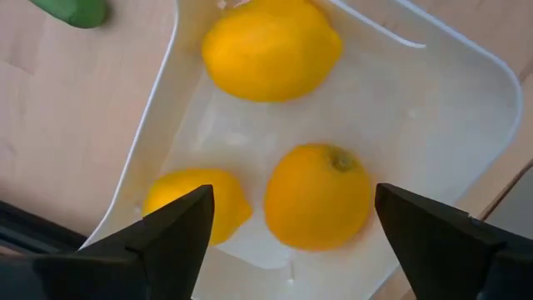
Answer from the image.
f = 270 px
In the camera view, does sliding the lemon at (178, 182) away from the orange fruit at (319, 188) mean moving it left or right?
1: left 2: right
1

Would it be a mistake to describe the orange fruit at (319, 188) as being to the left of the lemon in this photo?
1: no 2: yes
2

